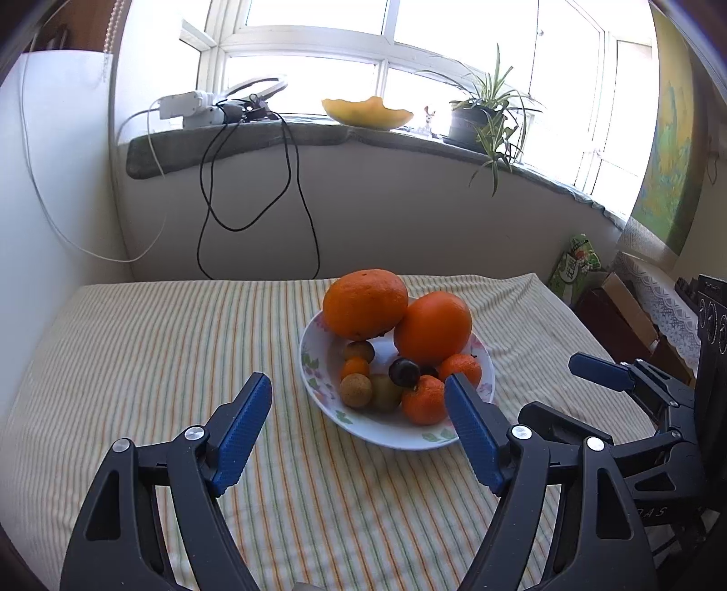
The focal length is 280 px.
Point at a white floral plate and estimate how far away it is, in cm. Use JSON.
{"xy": [321, 360], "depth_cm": 22.9}
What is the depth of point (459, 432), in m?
0.092
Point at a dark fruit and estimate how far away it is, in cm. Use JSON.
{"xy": [405, 372], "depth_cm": 19.4}
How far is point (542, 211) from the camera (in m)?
0.589
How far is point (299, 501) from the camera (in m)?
0.149
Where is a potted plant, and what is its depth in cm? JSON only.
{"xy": [483, 126], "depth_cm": 41.9}
